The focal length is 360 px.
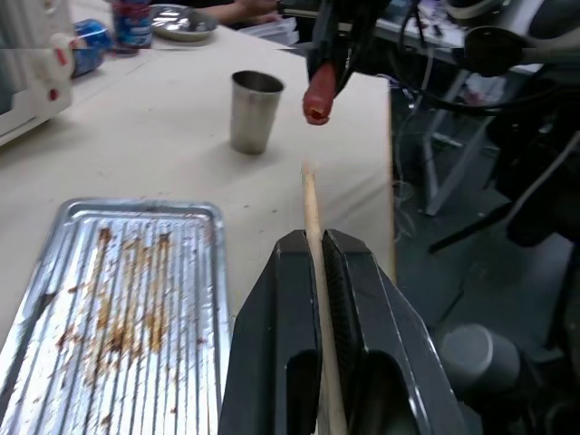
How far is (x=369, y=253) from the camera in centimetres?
7.8

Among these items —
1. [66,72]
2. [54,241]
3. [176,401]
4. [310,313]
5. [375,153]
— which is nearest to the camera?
[310,313]

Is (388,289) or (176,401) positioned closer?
(388,289)

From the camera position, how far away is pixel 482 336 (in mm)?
423

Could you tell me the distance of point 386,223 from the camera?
0.409 metres

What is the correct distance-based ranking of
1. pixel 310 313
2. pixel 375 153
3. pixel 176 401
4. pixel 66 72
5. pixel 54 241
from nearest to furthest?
pixel 310 313 < pixel 176 401 < pixel 54 241 < pixel 66 72 < pixel 375 153

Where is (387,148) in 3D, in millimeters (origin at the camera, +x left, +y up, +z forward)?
(-150, 109, 544)

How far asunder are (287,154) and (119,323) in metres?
0.294

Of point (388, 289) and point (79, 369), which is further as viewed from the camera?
point (79, 369)

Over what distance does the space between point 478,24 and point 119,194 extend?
372mm

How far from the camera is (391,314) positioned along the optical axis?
65 millimetres

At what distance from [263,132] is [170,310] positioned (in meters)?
0.249

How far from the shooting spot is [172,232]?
0.313m

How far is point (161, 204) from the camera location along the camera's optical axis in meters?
0.327

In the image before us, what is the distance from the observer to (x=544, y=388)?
362mm

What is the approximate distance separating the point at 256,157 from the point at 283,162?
1.31 inches

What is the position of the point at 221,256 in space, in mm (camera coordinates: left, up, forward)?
(57, -32, 304)

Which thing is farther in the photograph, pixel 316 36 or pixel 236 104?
pixel 236 104

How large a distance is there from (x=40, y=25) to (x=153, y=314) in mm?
275

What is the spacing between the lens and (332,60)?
0.248 m

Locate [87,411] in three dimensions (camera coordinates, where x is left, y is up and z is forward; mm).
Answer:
(114, -110, 200)

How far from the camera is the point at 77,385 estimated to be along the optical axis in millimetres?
209

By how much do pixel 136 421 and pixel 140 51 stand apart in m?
0.581
